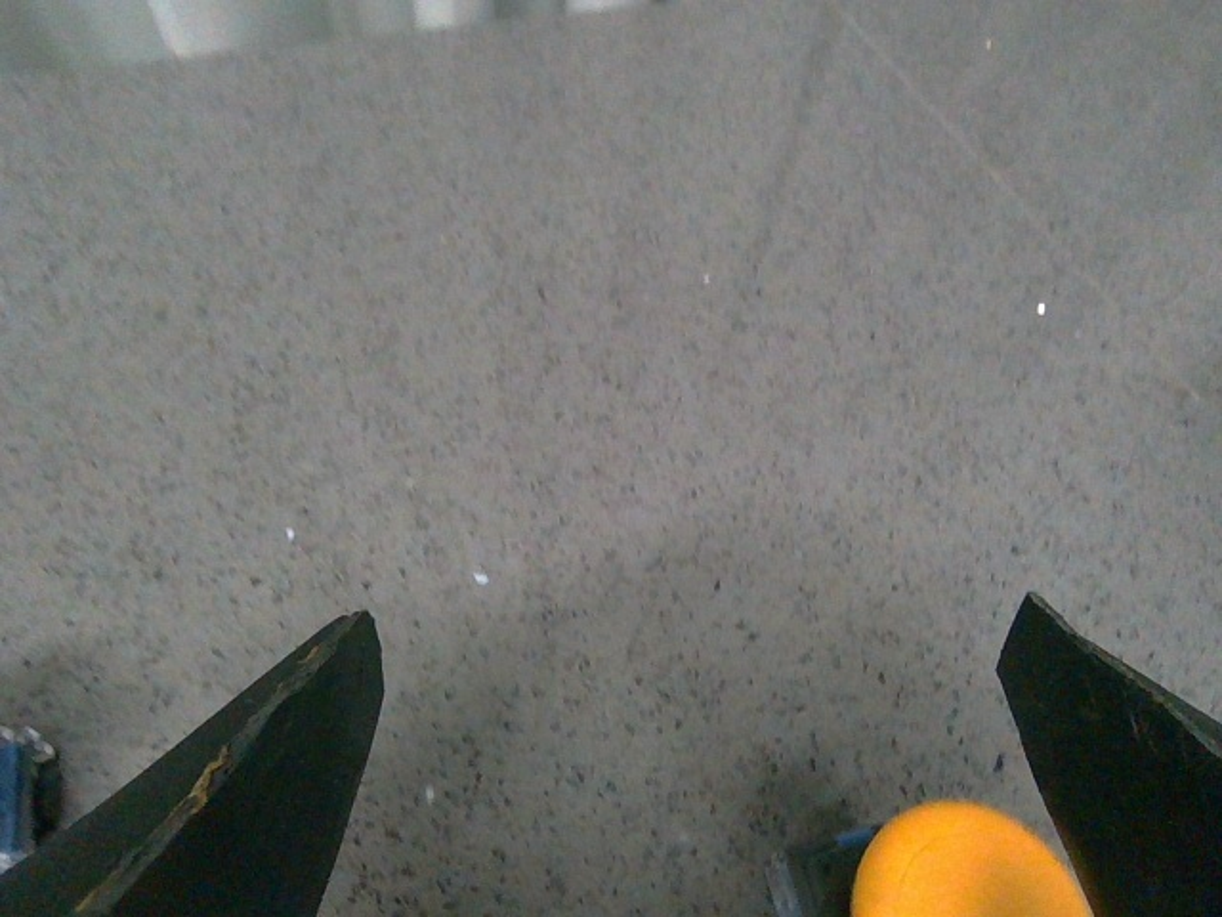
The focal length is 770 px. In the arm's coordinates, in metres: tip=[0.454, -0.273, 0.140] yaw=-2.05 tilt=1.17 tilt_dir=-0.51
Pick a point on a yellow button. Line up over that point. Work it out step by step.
Yellow button: pixel (990, 874)
Going straight down, the gripper lands at: (604, 815)
Gap right in the image ≈ 0.054 m
Gap up in the image ≈ -0.022 m
Image right, in the arm's axes = (cos(yaw), sin(yaw)) = (cos(-2.05), sin(-2.05)) = (-0.461, -0.887)
Image up, in the arm's axes = (-sin(yaw), cos(yaw)) = (0.887, -0.461)
Move = gap right × image right + gap up × image up = 0.054 × (-0.461, -0.887) + (-0.022) × (0.887, -0.461) = (-0.044, -0.038) m
Target = tip + move = (0.454, -0.273) + (-0.044, -0.038) = (0.410, -0.311) m
Length of the move = √((-0.044)² + (-0.038)²) = 0.058 m
Lined up before the move (within 0.02 m)? 0.058 ≥ 0.02, so no
